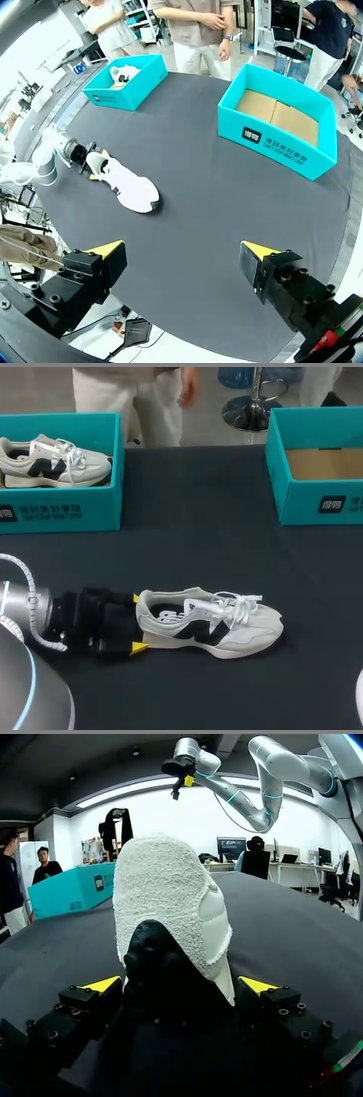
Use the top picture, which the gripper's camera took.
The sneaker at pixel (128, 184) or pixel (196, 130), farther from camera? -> pixel (196, 130)
